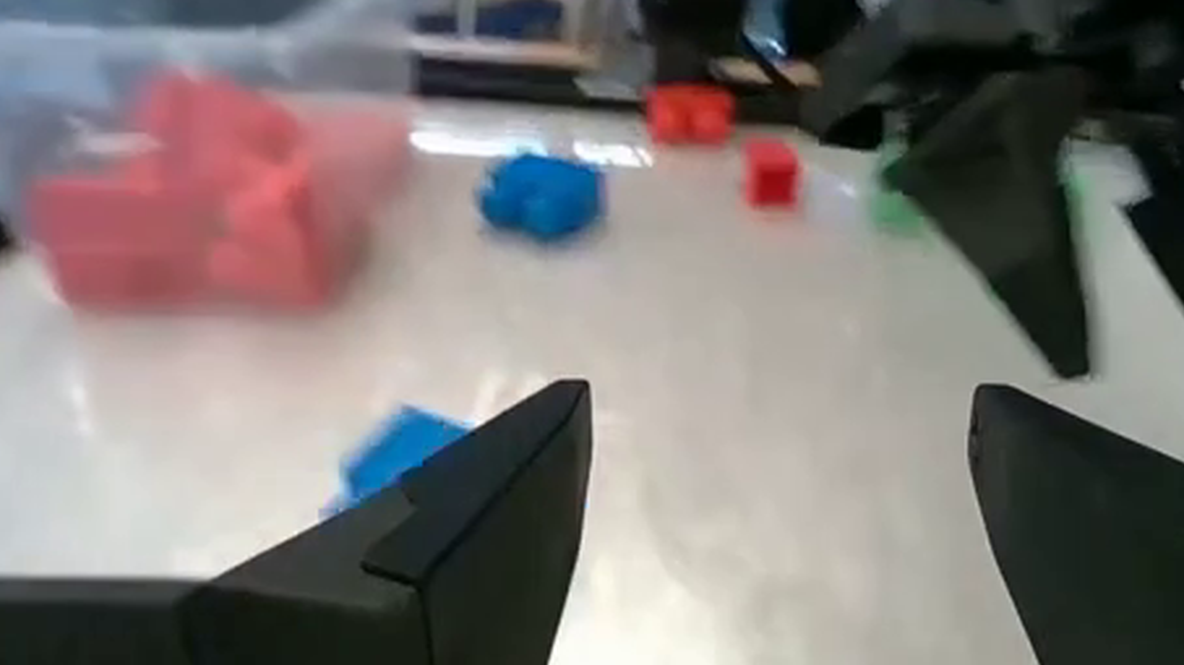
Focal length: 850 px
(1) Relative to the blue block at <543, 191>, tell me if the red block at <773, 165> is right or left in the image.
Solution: right
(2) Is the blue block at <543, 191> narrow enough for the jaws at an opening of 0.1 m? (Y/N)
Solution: Y
